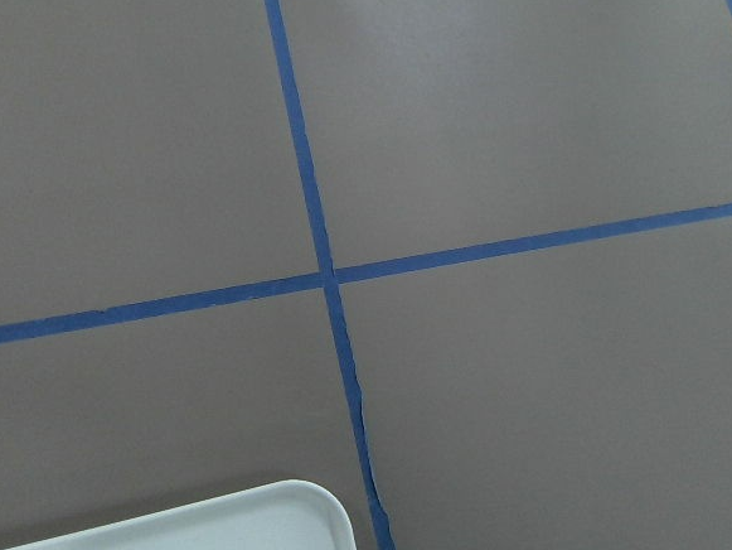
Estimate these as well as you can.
Query: Is distance camera to the spot at pixel column 357, row 519 smaller than 800 millimeters? Yes or no?
Result: Yes
Query: What's the depth to the spot at pixel column 331, row 424 (mm)?
Result: About 351 millimeters
Query: Range to the spot at pixel column 132, row 356 (mm)?
Result: About 339 millimeters
Query: Let me know the depth of the spot at pixel column 306, row 438. (Unit: mm)
Result: About 347 millimeters
